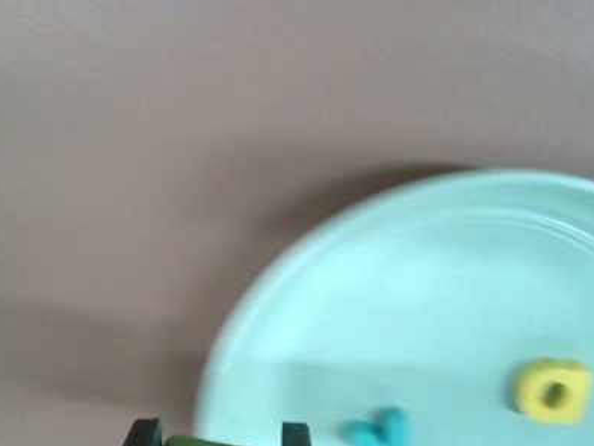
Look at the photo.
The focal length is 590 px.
the green plate at (485, 272) distance from viewpoint: 21.4 cm
Euclidean distance point (375, 224) to the green plate at (485, 272): 5.0 cm
distance camera to point (414, 324): 21.9 cm
closest to lens, point (241, 43) or point (209, 372): point (241, 43)
point (151, 177) observed depth: 20.2 cm
est. distance point (241, 43) to point (470, 76): 7.8 cm
